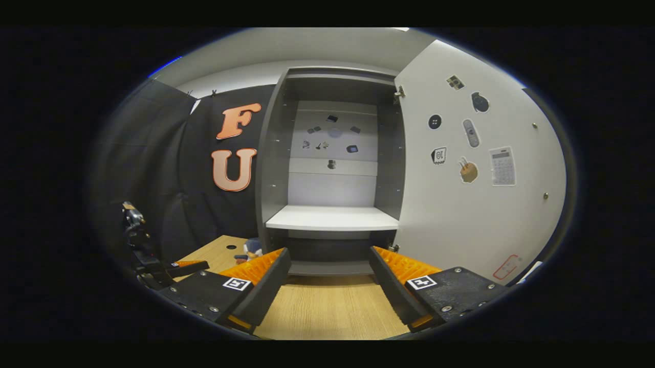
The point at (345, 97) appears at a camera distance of 693 millimetres.
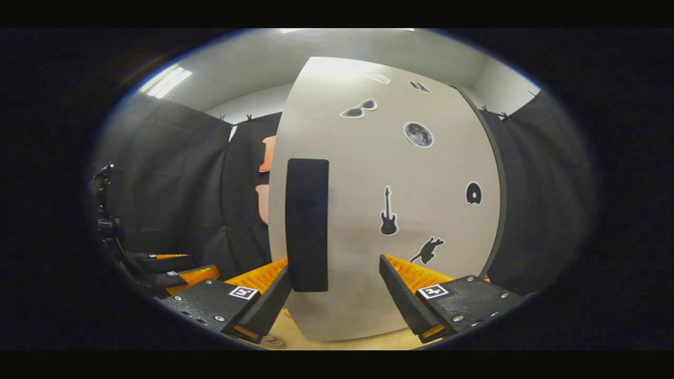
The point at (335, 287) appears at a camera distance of 149 millimetres.
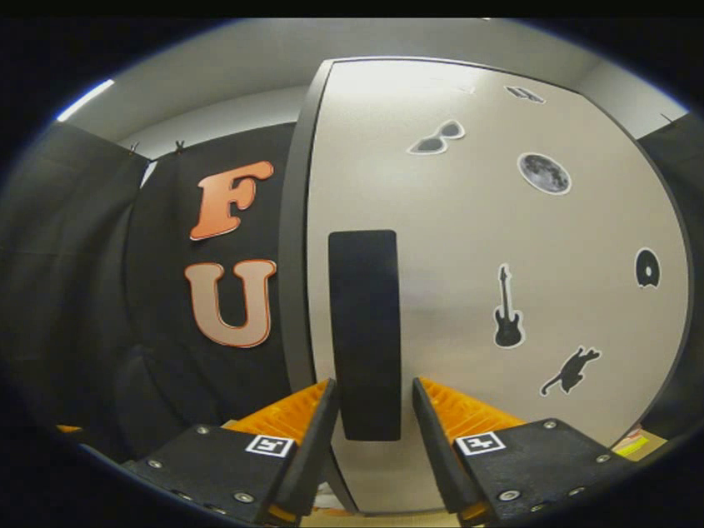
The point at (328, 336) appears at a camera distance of 158 millimetres.
